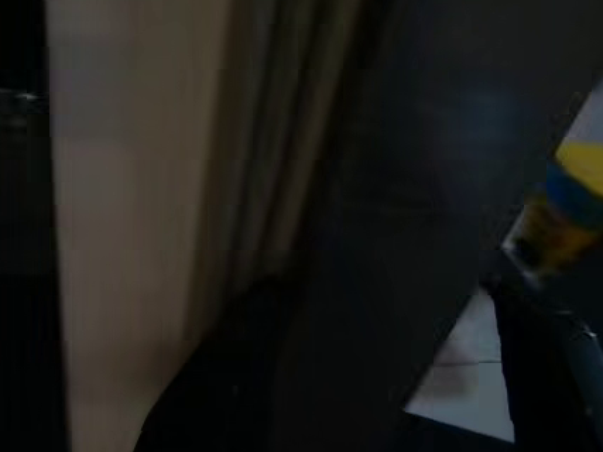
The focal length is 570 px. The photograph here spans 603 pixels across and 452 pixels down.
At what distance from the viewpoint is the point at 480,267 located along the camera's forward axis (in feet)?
0.322

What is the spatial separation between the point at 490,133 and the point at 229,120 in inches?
1.59

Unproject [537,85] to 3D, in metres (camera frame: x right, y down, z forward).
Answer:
(0.035, -0.021, 0.082)

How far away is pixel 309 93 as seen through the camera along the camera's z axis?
82 mm

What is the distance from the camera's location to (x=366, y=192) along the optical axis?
0.086 meters

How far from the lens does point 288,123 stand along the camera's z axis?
0.086 meters

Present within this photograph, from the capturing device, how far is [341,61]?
7.8 cm

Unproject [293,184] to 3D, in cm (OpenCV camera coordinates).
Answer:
(-0.1, -0.7, 9.0)

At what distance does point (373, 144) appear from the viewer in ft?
0.268

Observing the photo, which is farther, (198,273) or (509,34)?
(198,273)

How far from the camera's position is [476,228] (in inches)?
3.71

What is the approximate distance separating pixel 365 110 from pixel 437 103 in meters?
0.011

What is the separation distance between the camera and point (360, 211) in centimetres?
8.8

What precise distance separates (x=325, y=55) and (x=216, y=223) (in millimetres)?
33

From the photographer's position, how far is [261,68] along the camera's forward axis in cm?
8.3

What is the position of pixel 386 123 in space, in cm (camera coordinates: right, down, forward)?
(1.2, -1.5, 8.0)

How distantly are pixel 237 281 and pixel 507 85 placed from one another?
55mm

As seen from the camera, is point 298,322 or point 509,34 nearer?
point 509,34
